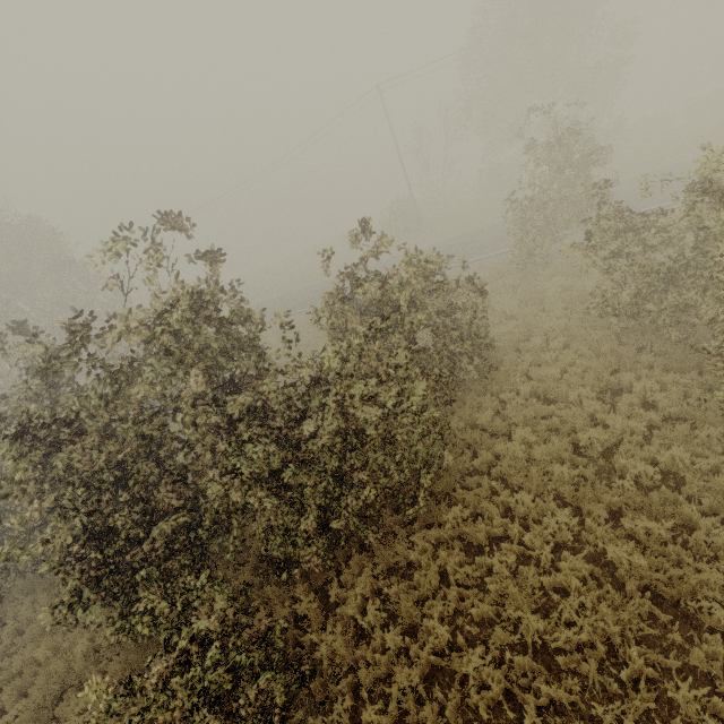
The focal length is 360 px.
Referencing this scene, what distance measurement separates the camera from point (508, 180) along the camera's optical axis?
30.8 m

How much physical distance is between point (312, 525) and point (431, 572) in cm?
232

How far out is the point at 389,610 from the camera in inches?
269

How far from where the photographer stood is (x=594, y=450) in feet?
25.3

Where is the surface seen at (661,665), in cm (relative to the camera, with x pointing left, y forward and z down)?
(-400, 484, 406)

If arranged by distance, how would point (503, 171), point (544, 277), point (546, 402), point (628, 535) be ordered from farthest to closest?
point (503, 171) > point (544, 277) > point (546, 402) > point (628, 535)

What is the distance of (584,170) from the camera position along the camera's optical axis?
49.8 feet

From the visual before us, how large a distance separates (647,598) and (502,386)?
5.84m

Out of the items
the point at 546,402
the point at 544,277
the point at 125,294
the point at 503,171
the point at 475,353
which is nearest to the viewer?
the point at 125,294

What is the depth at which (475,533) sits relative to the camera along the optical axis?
275 inches

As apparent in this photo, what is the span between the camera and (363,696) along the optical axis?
5.71 m

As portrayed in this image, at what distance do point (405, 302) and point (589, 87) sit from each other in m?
28.8

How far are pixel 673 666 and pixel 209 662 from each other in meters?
5.80

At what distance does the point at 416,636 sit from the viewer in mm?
6281

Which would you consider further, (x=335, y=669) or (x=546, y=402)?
(x=546, y=402)

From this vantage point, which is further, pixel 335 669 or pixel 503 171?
pixel 503 171

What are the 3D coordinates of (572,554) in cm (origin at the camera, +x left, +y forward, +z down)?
(-372, 638, 340)

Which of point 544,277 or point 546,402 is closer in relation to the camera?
point 546,402

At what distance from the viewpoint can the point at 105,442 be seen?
6.84 meters

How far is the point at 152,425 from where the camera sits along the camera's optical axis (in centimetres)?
705

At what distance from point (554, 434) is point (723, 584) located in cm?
380

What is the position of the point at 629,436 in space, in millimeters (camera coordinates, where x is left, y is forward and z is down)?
(-5699, 7711, 1578)
